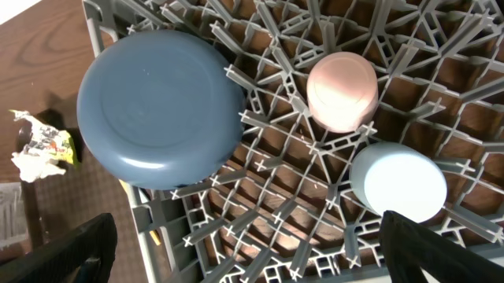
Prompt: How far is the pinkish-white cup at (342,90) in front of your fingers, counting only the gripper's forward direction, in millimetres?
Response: 141 mm

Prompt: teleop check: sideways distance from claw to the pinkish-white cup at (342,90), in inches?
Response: 3 in right

